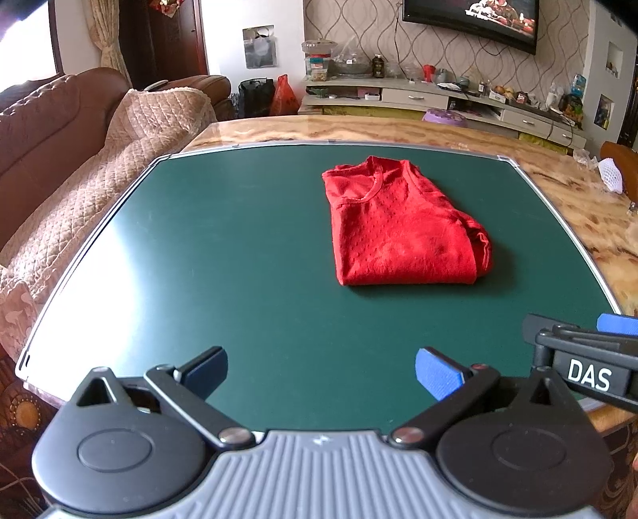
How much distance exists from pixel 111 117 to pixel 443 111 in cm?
193.0

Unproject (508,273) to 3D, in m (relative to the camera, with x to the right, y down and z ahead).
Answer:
(0.246, -0.004, 0.341)

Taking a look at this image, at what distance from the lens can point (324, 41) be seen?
5.137ft

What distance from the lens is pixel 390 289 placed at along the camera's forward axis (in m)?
0.328

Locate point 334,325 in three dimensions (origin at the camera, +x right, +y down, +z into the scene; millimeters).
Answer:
(12, 49, 298)

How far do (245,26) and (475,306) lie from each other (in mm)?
2390

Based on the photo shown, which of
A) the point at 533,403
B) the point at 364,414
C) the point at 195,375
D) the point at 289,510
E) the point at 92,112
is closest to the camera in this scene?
the point at 289,510

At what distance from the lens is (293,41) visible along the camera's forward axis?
1.650 m

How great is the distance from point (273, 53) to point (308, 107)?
0.552m

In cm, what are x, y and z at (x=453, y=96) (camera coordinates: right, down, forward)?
(88.9, -122.5, 160.9)

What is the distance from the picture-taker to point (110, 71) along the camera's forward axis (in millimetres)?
1103

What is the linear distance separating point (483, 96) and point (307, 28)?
4.543 ft

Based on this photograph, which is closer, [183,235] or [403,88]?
[183,235]

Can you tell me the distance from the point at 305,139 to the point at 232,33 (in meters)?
1.904

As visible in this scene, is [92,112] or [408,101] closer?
[92,112]

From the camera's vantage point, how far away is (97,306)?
1.022 feet

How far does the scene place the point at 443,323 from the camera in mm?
295

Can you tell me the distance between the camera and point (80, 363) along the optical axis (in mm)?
253

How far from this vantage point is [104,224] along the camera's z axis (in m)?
0.445

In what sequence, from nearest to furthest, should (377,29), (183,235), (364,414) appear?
(364,414) < (183,235) < (377,29)

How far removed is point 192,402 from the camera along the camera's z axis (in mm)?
71

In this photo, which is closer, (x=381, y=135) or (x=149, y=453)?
(x=149, y=453)

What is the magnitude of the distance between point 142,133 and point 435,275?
142.1 cm
